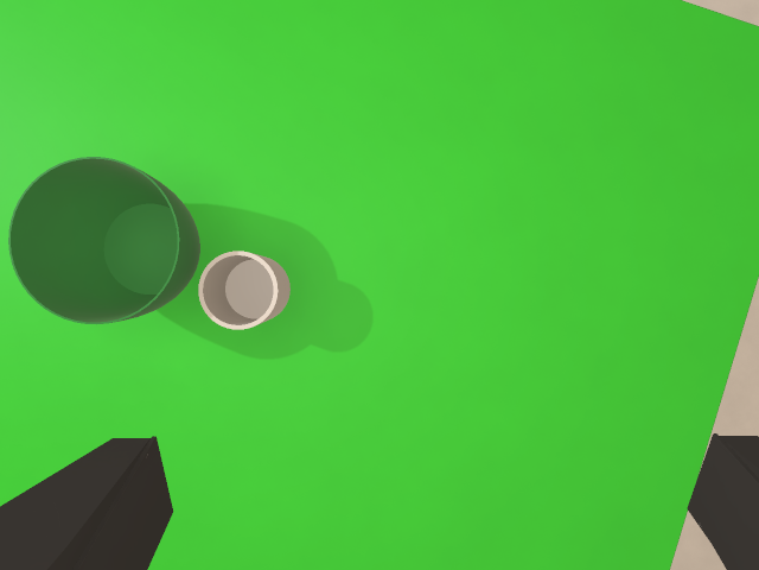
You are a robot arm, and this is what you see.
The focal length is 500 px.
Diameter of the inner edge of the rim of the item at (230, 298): 4 cm
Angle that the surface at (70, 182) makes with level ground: 86°
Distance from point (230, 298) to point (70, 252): 10 cm
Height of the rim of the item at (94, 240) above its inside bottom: 7 cm
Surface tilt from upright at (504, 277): 90°
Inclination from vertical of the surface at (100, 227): 25°
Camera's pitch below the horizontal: 88°
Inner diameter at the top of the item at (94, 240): 9 cm
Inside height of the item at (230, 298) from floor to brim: 5 cm
